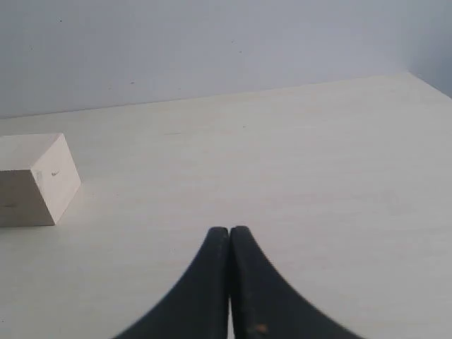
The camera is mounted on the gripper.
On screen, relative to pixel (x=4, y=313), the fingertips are higher.
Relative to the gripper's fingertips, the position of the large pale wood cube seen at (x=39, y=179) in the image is higher.
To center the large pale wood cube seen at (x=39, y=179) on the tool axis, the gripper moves 0.203 meters left and 0.086 meters down.
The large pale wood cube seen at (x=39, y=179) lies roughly 0.338 meters from the fingertips.
